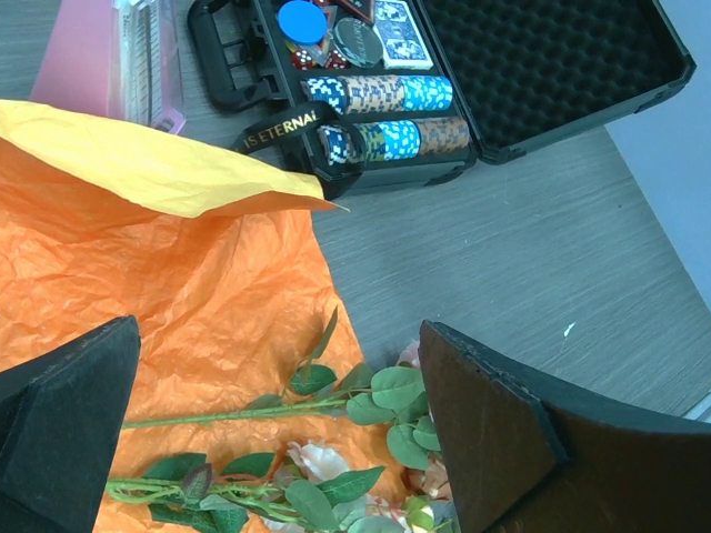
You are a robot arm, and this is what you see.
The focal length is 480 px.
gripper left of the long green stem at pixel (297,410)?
Yes.
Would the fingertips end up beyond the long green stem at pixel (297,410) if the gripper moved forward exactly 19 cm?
Yes.
